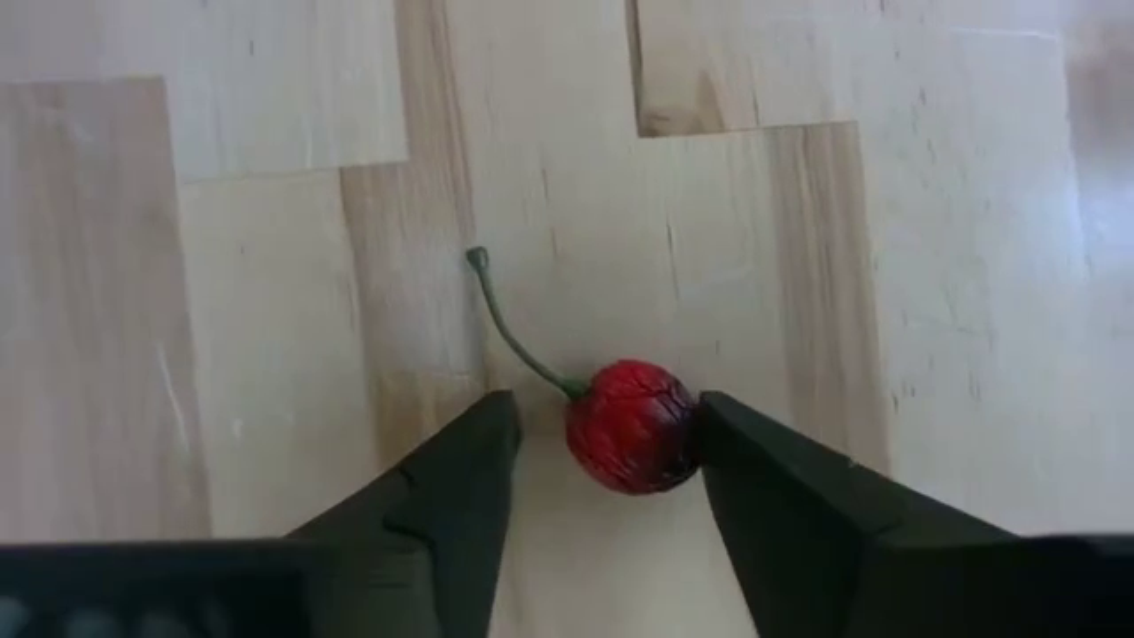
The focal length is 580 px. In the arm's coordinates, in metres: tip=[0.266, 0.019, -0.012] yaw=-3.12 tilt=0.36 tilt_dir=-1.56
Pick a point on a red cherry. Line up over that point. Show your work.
Red cherry: pixel (631, 426)
Where the gripper would land: (617, 416)
Gap right in the image ≈ 0.002 m
Gap up in the image ≈ -0.001 m
Image right, in the arm's axes = (cos(yaw), sin(yaw)) = (cos(-3.12), sin(-3.12)) = (-1.000, -0.022)
Image up, in the arm's axes = (-sin(yaw), cos(yaw)) = (0.022, -1.000)
Move = gap right × image right + gap up × image up = 0.002 × (-1.000, -0.022) + (-0.001) × (0.022, -1.000) = (-0.002, 0.001) m
Goal = tip + move = (0.266, 0.019) + (-0.002, 0.001) = (0.264, 0.020) m
Distance to move = √((-0.002)² + 0.001²) = 0.002 m
Lined up before moving (within 0.02 m)? 0.002 < 0.02, so yes
